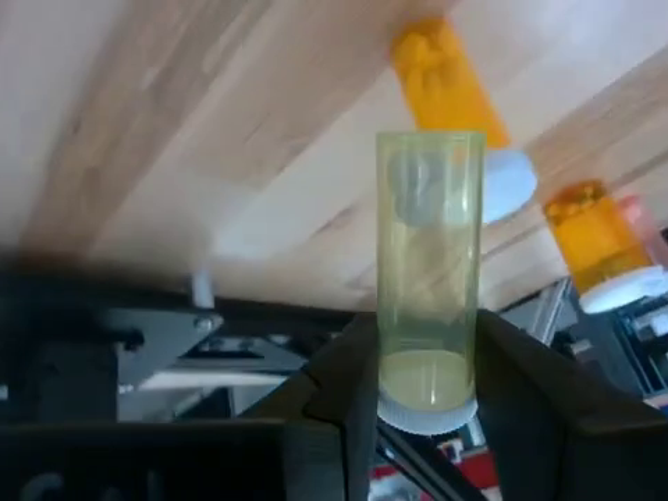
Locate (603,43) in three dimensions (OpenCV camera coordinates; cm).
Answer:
(9.7, -7.5, 15.3)

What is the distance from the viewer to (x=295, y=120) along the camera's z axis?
0.157 metres

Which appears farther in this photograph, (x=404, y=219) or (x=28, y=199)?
(x=28, y=199)

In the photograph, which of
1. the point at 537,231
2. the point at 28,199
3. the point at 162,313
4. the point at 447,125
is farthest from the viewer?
the point at 537,231

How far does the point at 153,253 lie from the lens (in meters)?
0.211

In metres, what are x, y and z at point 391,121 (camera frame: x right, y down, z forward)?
(0.022, -0.048, 0.167)

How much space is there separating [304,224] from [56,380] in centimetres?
12.4

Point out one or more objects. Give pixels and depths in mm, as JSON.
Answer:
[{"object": "white cap", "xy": [426, 397], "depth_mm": 95}, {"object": "pale yellow medicine bottle", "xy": [427, 265], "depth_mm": 91}]

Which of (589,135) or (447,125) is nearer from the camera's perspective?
(447,125)

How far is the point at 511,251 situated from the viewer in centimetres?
30.7

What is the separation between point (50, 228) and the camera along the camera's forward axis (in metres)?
0.180

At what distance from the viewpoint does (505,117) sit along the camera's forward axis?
0.582ft

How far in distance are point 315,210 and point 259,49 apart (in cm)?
8.8

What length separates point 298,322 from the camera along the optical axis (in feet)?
0.993

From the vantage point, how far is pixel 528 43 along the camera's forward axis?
147 mm

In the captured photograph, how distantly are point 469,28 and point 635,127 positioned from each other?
123 millimetres

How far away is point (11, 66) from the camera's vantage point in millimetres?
122

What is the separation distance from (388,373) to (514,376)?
0.101ft
